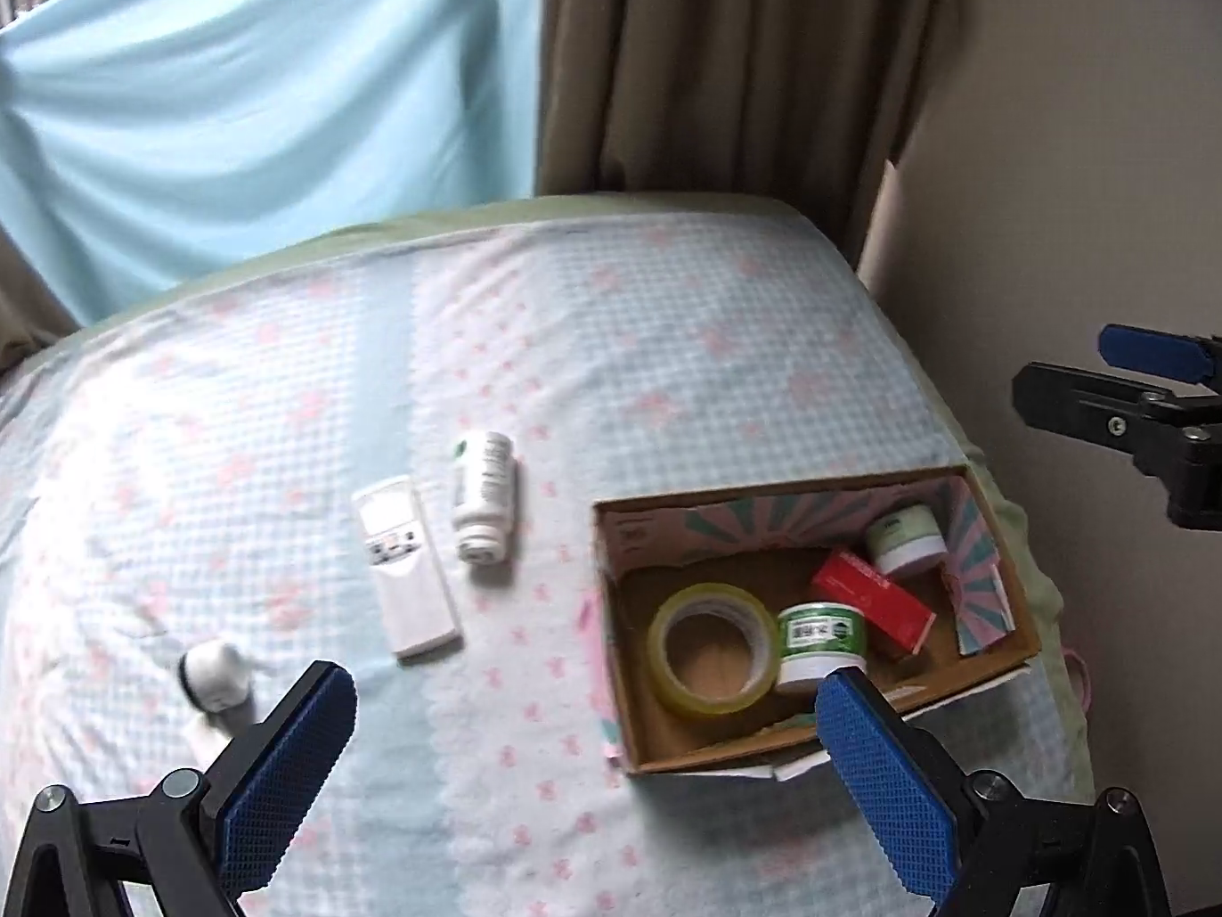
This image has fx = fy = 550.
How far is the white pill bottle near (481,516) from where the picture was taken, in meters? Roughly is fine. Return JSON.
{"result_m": 0.42}

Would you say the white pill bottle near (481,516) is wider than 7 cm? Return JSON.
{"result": false}

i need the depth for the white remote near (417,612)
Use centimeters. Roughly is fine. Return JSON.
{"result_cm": 41}

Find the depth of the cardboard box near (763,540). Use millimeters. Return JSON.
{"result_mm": 421}

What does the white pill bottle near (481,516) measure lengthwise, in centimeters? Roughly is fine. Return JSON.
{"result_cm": 11}

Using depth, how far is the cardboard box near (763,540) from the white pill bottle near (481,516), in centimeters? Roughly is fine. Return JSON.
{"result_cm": 22}

